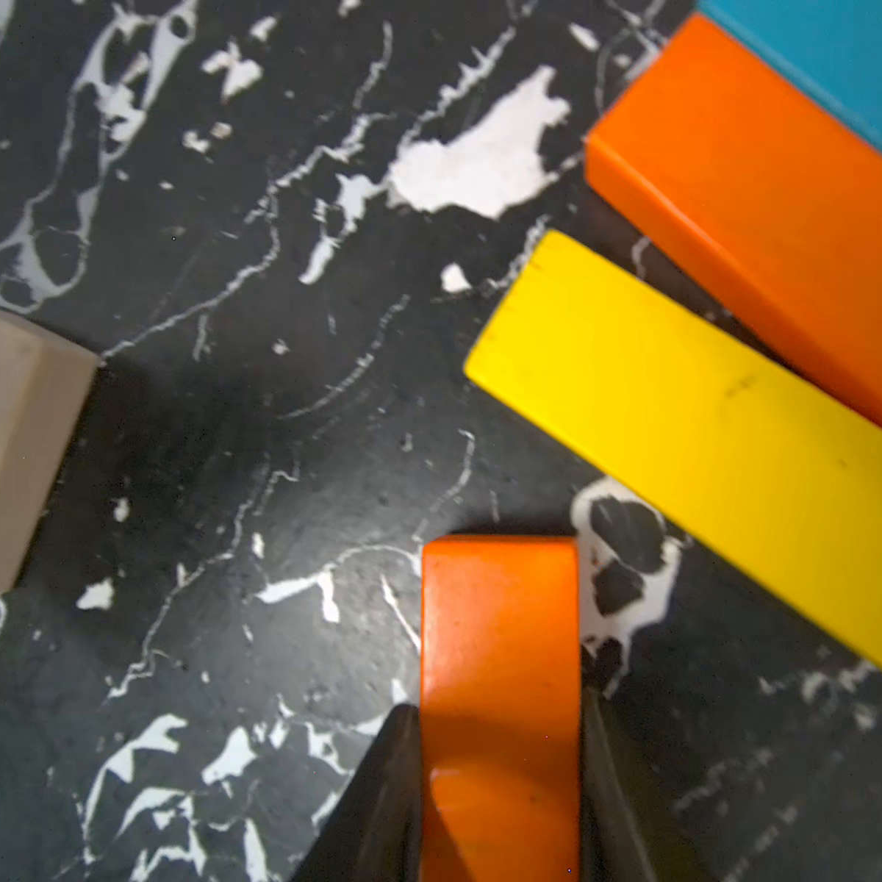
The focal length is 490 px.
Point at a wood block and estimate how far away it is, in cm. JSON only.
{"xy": [840, 519], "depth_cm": 7.9}
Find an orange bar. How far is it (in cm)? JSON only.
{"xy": [864, 280], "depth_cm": 8.2}
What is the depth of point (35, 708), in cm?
11.6
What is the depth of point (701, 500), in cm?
8.2
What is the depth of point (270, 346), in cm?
11.1
